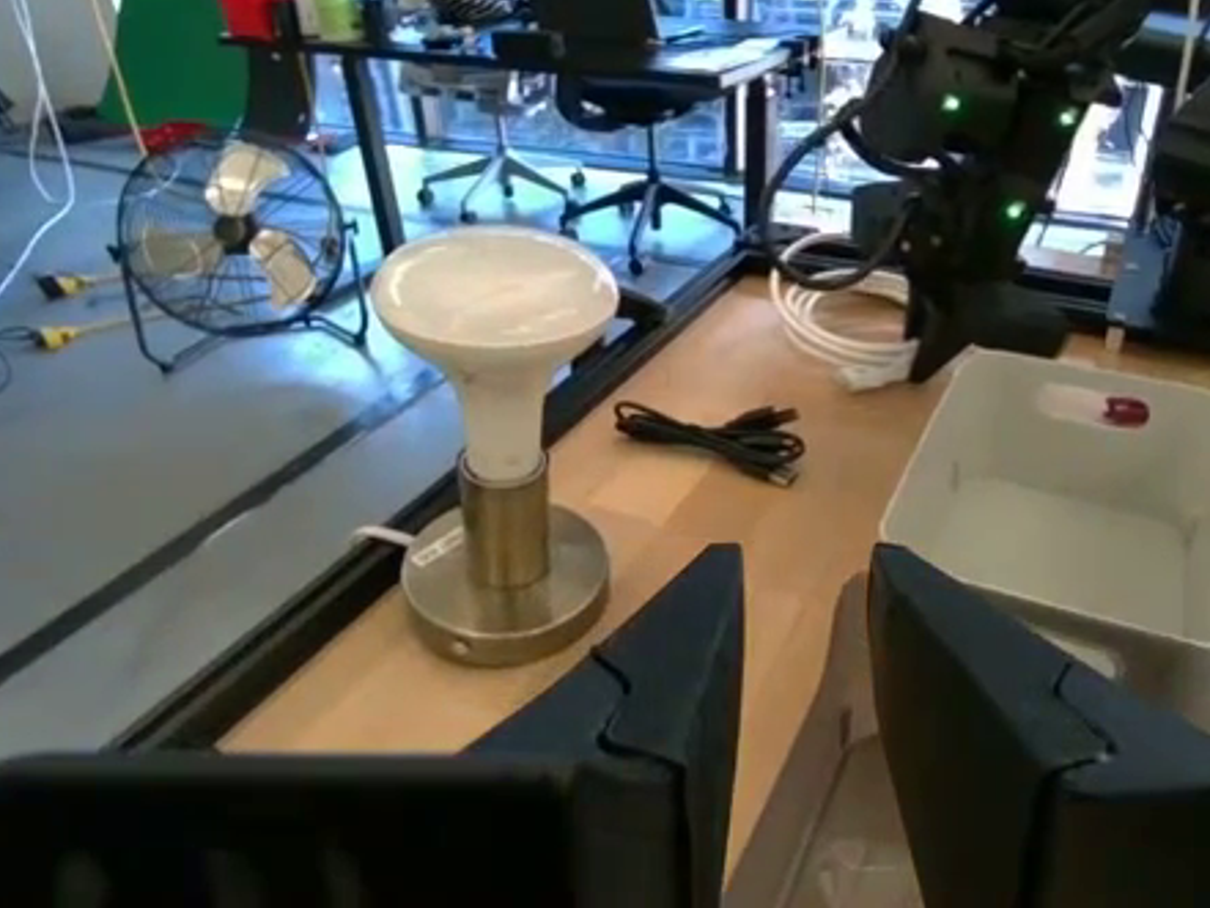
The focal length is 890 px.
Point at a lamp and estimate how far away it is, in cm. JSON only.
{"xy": [495, 297], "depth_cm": 33.8}
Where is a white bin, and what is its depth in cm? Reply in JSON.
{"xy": [1068, 506], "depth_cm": 48.6}
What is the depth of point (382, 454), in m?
2.103
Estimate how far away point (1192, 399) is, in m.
0.449
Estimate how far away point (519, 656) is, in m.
0.400
